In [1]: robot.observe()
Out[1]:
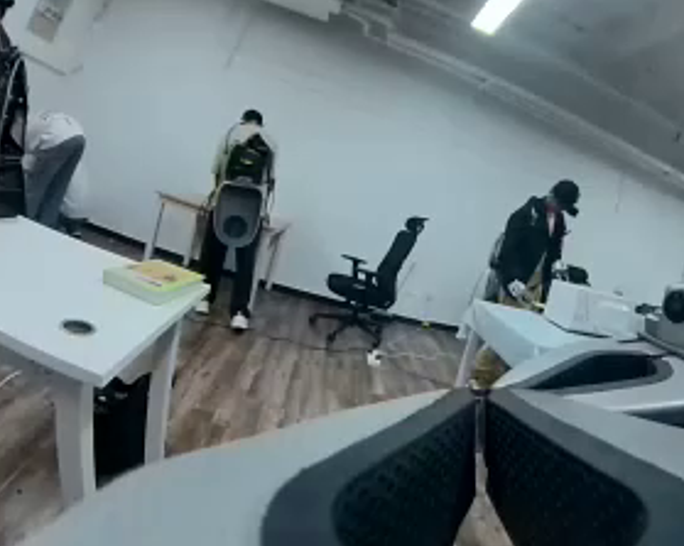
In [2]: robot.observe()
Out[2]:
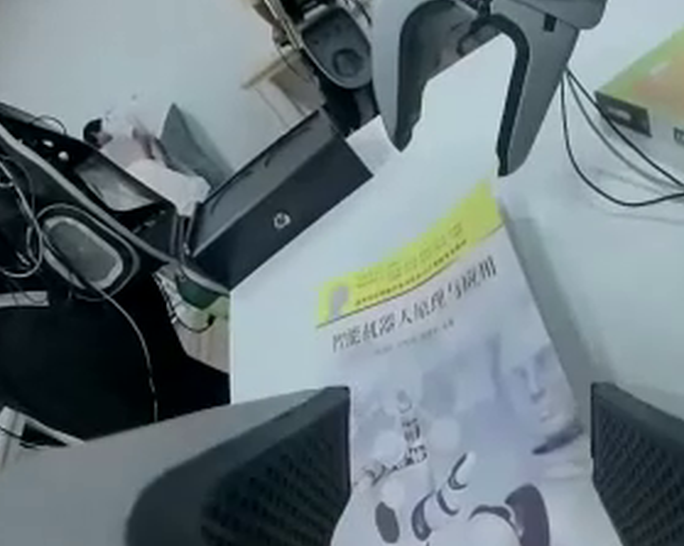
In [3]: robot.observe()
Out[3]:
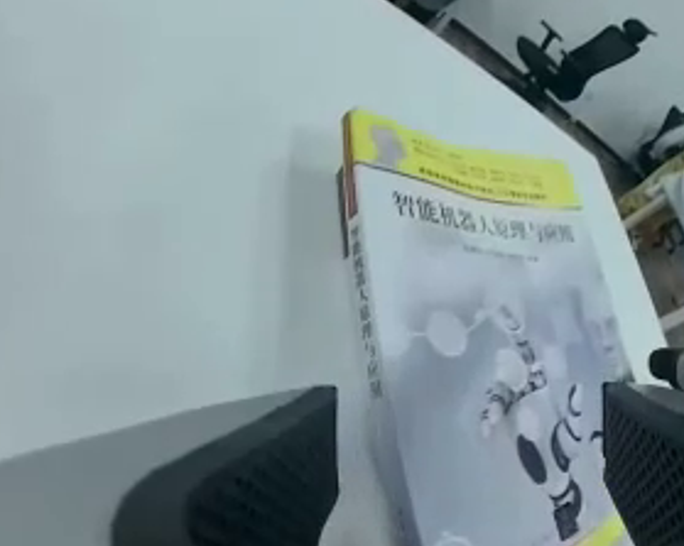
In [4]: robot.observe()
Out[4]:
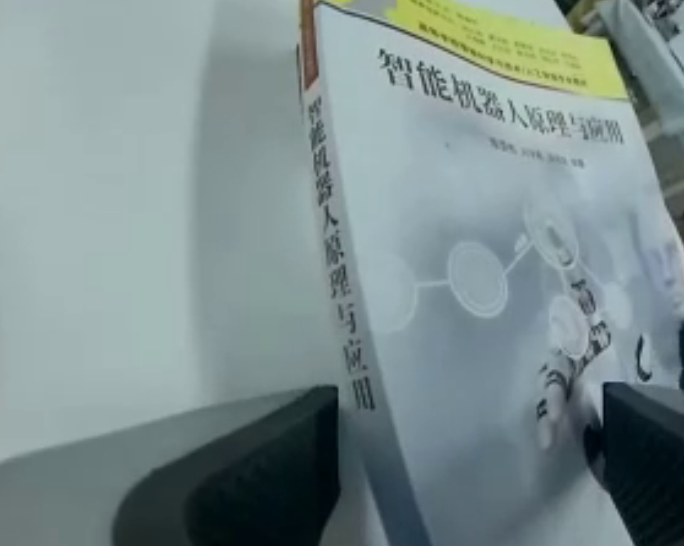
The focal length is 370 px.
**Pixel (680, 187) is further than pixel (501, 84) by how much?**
1.6 meters.

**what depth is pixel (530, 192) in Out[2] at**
0.3 meters.

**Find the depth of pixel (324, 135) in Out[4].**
0.1 meters.

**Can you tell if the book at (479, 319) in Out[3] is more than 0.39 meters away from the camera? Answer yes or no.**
No.

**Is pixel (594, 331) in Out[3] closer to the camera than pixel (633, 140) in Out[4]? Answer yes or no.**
No.

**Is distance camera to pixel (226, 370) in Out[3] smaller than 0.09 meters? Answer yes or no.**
No.

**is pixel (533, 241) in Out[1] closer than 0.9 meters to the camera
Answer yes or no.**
No.

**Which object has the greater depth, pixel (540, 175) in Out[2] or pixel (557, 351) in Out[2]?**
Pixel (540, 175) in Out[2].

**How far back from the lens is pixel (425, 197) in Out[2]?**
0.4 meters.

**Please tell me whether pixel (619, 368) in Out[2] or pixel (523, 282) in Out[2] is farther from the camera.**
Pixel (523, 282) in Out[2].

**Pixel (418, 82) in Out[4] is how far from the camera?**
0.1 meters.

